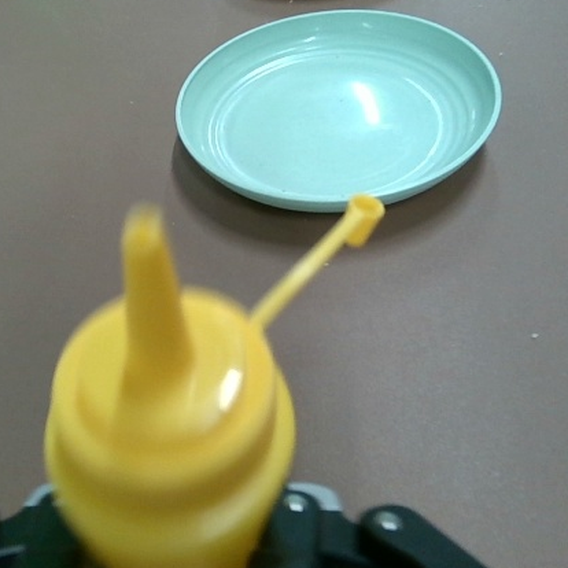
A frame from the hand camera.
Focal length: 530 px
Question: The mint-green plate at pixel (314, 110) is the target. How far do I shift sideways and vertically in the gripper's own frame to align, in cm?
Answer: 6.9 cm right; 14.2 cm up

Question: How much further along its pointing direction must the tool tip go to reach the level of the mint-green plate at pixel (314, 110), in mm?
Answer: 212 mm

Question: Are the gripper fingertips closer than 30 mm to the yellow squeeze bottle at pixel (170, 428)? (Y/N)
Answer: N

